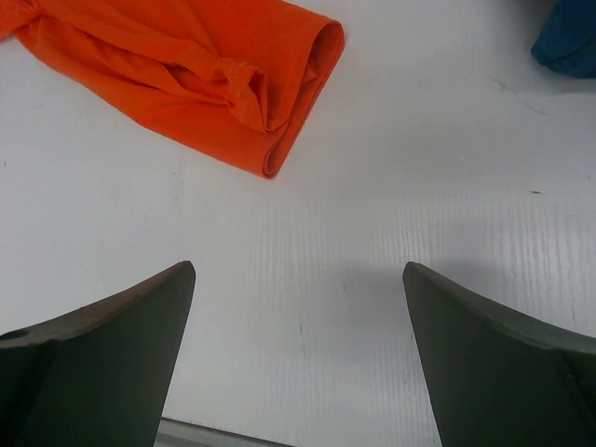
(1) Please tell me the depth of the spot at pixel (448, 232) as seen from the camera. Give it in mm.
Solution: 241 millimeters or so.
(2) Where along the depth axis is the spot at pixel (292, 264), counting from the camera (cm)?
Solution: Approximately 28.7 centimeters.
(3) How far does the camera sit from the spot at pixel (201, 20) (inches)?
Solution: Estimated at 13.3 inches.
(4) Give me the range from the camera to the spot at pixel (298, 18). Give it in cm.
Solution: 28.3 centimeters, roughly.
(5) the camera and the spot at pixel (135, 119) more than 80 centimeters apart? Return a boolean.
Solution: False
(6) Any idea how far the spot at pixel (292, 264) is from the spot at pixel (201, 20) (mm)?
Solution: 245 millimeters
